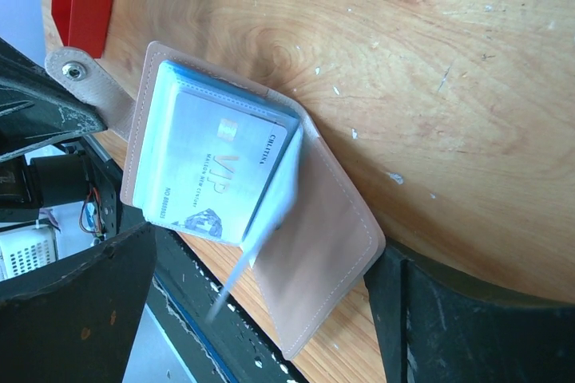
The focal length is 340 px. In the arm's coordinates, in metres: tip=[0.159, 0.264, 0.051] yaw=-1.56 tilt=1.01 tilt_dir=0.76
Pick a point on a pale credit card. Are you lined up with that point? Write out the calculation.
Pale credit card: pixel (212, 175)
Going straight down, the gripper lands at: (294, 220)
Error right in the picture ≈ -0.043 m
Error up in the picture ≈ 0.018 m
Picture right, in the arm's axes = (cos(yaw), sin(yaw)) = (cos(-1.56), sin(-1.56)) = (0.011, -1.000)
Picture up, in the arm's axes = (-sin(yaw), cos(yaw)) = (1.000, 0.011)
Move = error right × picture right + error up × picture up = -0.043 × (0.011, -1.000) + 0.018 × (1.000, 0.011) = (0.018, 0.043) m
Target = tip + move = (0.159, 0.264) + (0.018, 0.043) = (0.177, 0.307) m
Length of the move = √(0.018² + 0.043²) = 0.047 m
Lined up (within 0.02 m)? 0.047 ≥ 0.02, so no
